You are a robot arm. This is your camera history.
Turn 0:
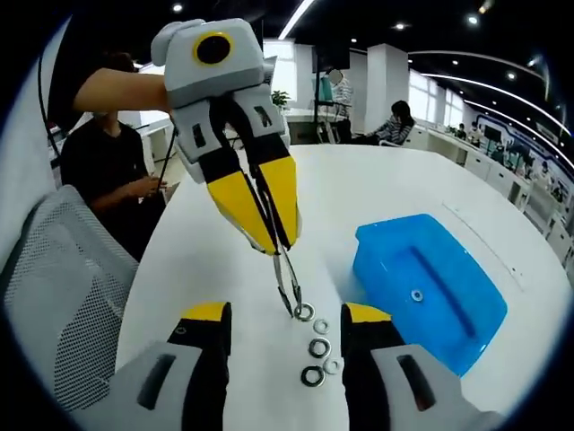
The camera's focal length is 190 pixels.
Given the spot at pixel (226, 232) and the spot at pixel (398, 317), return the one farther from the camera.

The spot at pixel (226, 232).

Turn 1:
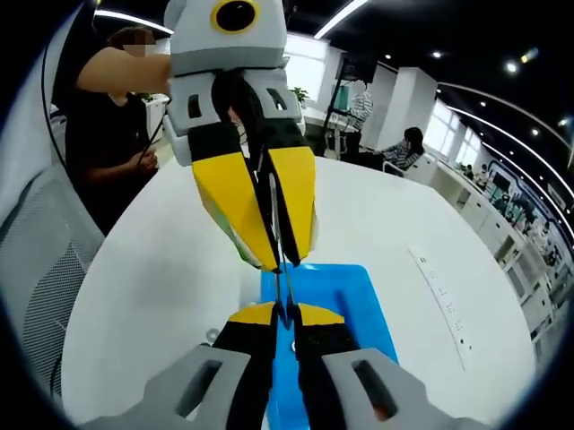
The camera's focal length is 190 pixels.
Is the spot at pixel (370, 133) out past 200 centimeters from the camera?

Yes.

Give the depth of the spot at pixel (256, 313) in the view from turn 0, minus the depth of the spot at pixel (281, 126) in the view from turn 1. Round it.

7 centimeters.

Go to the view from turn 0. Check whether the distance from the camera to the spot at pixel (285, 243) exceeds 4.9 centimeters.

Yes.

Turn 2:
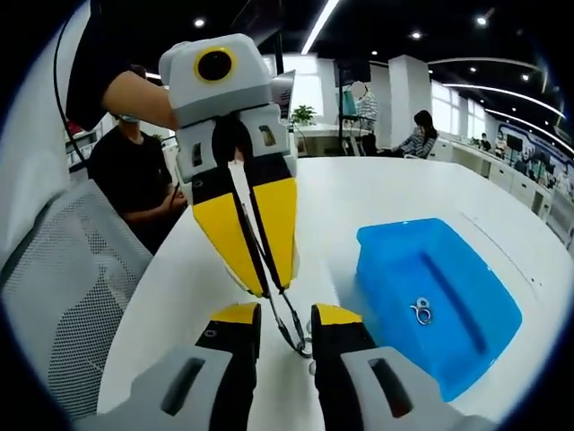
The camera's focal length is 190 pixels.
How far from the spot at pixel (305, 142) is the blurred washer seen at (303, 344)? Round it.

326 centimeters.

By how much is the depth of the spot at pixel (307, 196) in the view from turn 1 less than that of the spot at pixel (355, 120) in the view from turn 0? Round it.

384 centimeters.

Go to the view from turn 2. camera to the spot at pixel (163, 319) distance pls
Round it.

14 centimeters.

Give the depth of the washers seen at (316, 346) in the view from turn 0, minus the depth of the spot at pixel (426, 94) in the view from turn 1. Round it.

-242 centimeters.

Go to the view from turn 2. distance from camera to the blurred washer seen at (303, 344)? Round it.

13 centimeters.

